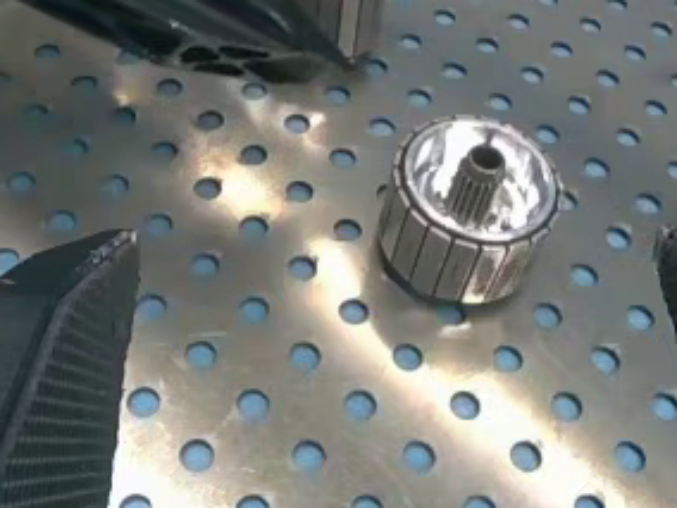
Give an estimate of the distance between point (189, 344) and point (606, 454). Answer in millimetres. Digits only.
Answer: 90
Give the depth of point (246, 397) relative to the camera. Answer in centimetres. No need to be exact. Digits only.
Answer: 20
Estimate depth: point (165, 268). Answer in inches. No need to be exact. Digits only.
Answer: 8
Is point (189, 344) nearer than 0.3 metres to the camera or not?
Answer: Yes
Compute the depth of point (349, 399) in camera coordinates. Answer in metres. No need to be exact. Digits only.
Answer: 0.20
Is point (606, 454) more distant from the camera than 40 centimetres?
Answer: No
